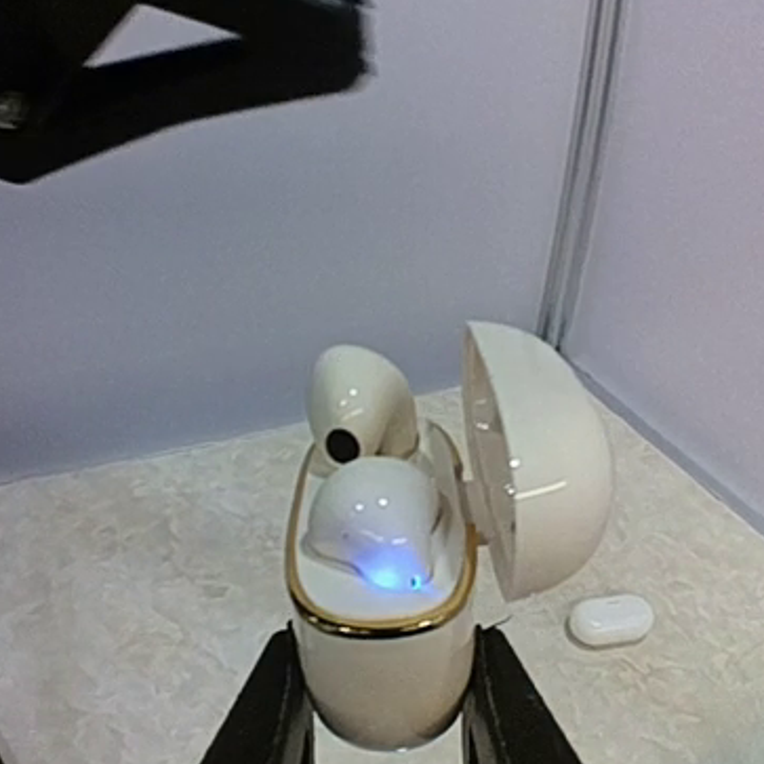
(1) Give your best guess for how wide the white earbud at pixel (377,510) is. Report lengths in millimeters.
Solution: 14 mm
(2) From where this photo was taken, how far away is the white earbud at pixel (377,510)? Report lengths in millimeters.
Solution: 75 mm
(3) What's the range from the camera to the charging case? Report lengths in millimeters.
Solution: 69 mm
